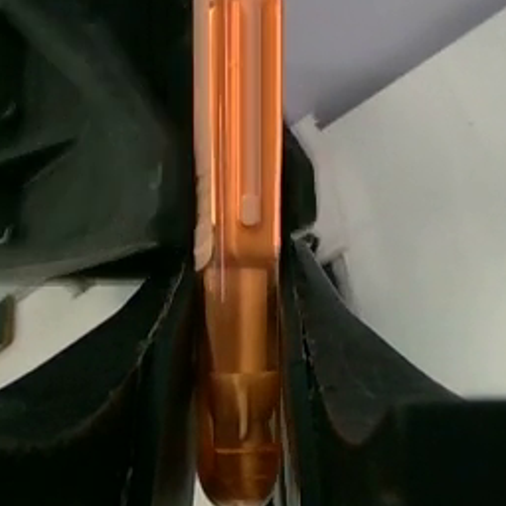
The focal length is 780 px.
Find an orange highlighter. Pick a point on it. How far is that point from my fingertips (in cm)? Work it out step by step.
Where the fingertips would meet: at (243, 257), depth: about 14.9 cm
Orange highlighter: at (238, 10), depth: about 12.1 cm
Ahead = object depth - fingertip depth = 12.1 - 14.9 = -2.8 cm
Right of the fingertips: about 0.0 cm
Down from the fingertips: about -4.2 cm
Distance = sqrt(ahead^2 + right^2 + down^2) = sqrt((-2.8)^2 + 0.0^2 + (-4.2)^2) = 5.0 cm
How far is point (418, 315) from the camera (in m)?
0.529
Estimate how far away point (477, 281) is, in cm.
51.4
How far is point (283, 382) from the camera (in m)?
0.101
